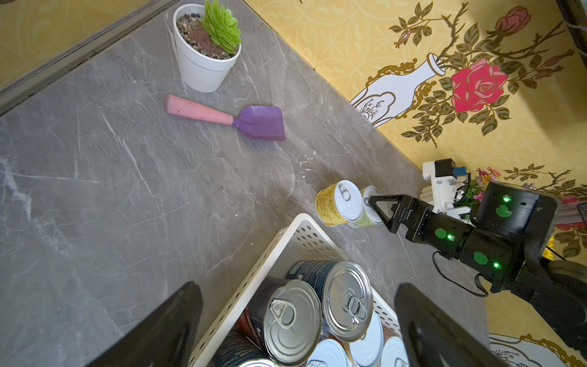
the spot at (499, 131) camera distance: 55.3 cm
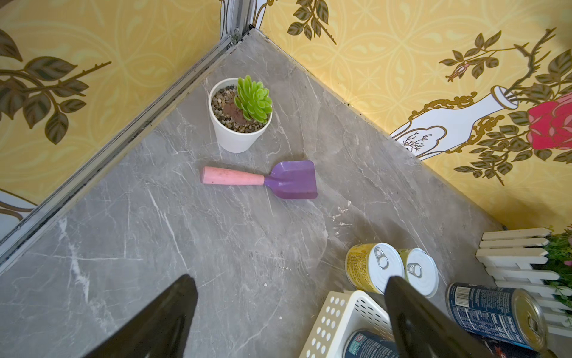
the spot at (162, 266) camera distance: 27.3 cm
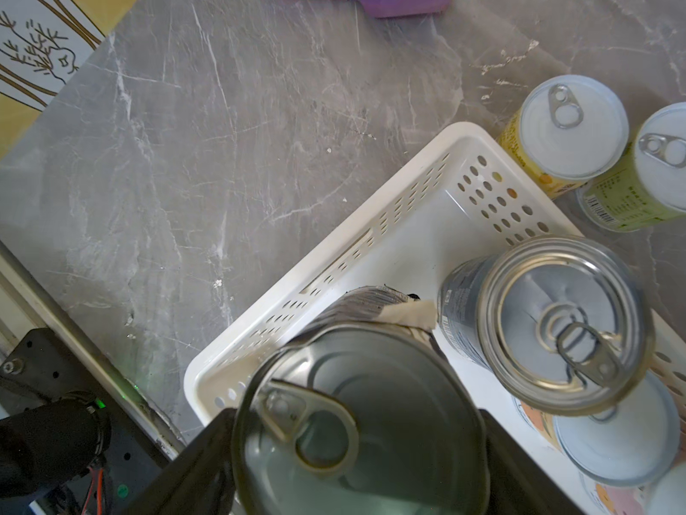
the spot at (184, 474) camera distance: 7.0 cm
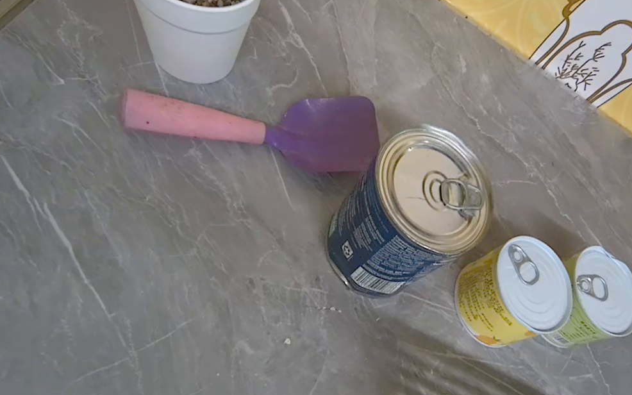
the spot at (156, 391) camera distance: 28.0 cm
